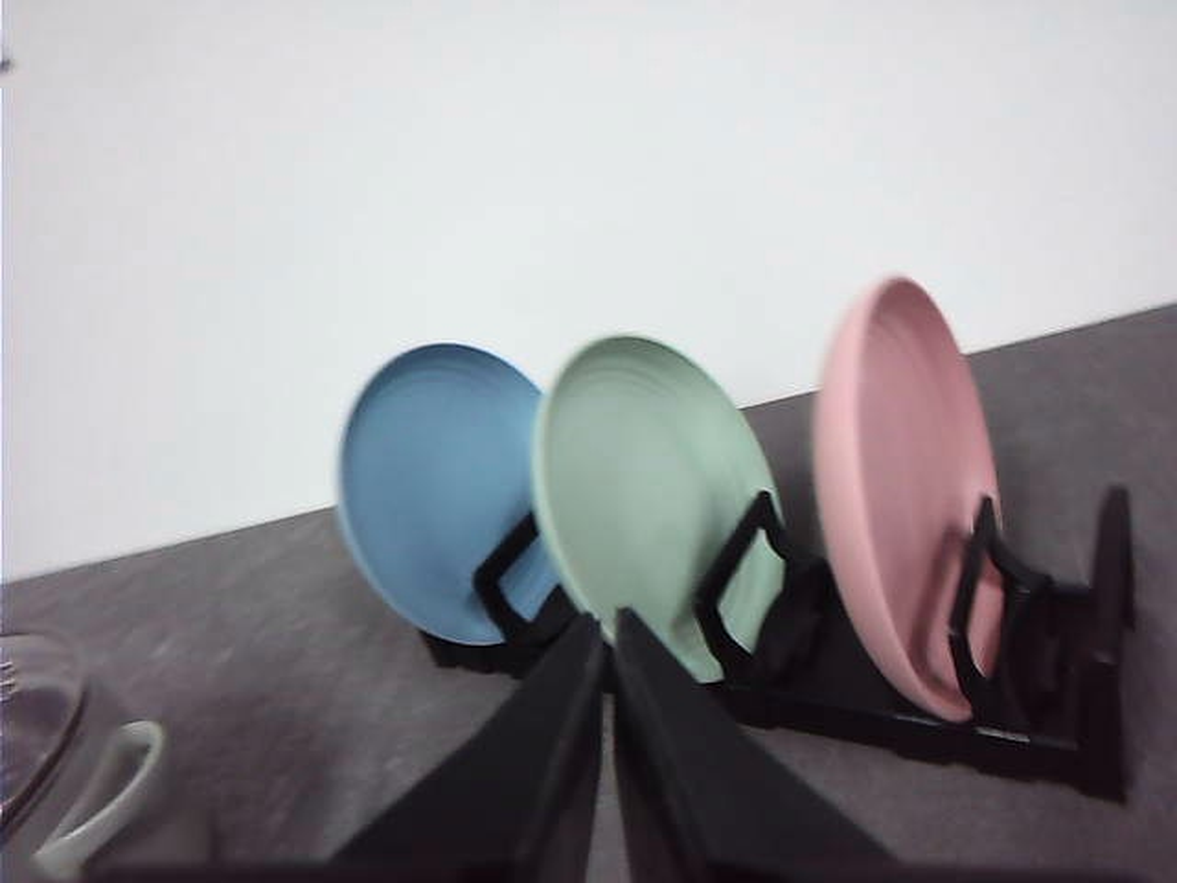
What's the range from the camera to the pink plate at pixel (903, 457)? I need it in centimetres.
42.2 cm
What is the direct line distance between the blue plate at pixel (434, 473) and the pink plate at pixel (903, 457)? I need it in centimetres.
29.5 cm
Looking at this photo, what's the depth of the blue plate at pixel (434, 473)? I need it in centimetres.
55.3 cm
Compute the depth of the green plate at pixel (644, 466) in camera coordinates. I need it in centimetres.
49.4 cm
